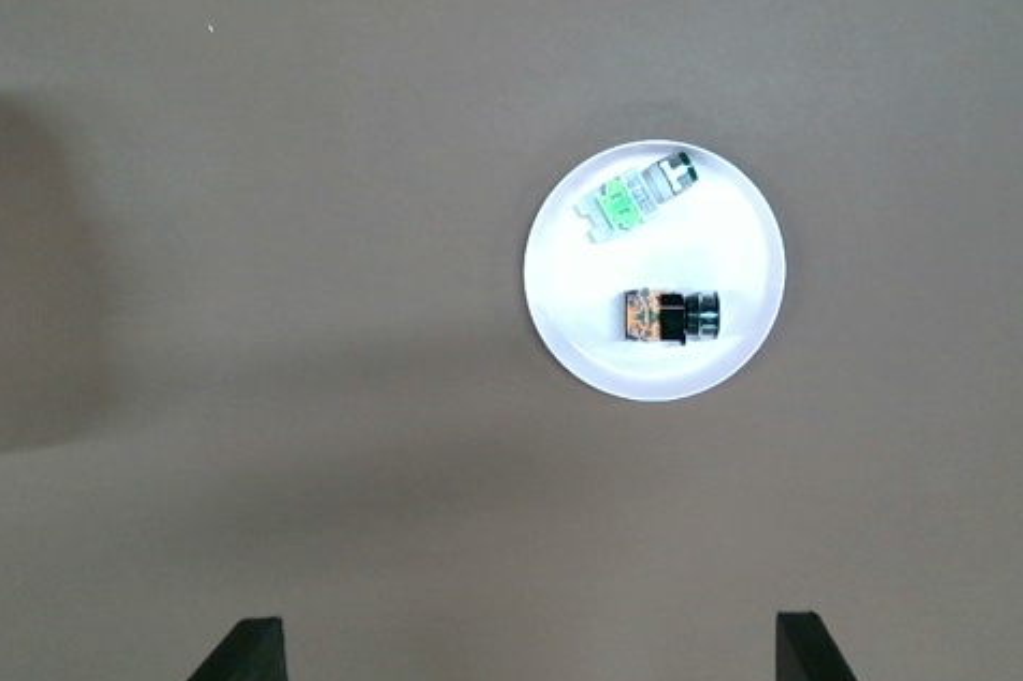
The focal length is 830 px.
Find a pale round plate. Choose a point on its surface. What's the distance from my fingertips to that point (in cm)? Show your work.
Where the fingertips would meet: pixel (530, 630), depth ≈ 16.4 cm
Pale round plate: pixel (712, 239), depth ≈ 59.8 cm
Forward = object depth − fingertip depth = 59.8 − 16.4 = 43.4 cm
Right of the fingertips ≈ 10.2 cm
Down from the fingertips ≈ -12.3 cm
Straight-line distance = √(forward² + right² + down²) = √(43.4² + 10.2² + (-12.3)²) = 46.2 cm
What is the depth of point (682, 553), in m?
0.636
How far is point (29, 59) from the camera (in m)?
0.574
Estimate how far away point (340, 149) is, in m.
0.586
